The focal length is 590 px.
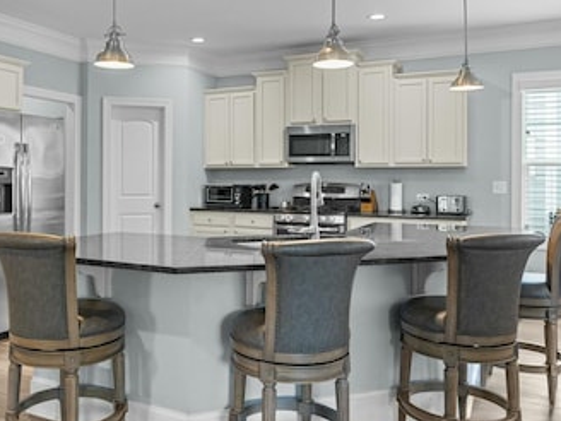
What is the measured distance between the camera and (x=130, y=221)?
6.25m

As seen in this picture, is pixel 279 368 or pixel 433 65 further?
pixel 433 65

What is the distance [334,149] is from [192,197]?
1.68m

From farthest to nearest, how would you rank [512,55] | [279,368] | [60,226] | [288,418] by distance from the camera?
1. [512,55]
2. [60,226]
3. [288,418]
4. [279,368]

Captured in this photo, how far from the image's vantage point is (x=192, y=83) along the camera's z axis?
6509mm

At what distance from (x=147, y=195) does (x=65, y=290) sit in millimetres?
4090

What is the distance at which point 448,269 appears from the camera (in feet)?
8.61

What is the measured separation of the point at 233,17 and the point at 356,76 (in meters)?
1.49

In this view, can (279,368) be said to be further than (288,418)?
No

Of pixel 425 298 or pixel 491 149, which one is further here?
pixel 491 149

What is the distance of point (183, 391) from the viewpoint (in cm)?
272

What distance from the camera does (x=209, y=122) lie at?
6697mm

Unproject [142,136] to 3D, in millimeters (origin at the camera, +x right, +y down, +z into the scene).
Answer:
(-1505, -811, 6289)

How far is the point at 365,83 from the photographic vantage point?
600 centimetres

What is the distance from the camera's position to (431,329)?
2727 millimetres

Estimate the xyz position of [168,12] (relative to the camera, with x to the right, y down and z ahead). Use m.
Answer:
(-0.97, -1.72, 4.97)

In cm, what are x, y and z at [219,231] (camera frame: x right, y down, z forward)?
(-68, 23, 647)

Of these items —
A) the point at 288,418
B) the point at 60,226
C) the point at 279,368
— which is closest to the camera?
the point at 279,368

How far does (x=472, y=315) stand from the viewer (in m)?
2.65

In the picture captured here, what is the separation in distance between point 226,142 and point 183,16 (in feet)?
6.02

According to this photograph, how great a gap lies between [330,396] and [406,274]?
2.30 feet

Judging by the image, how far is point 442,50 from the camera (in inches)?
236

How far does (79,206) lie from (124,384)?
3.61m
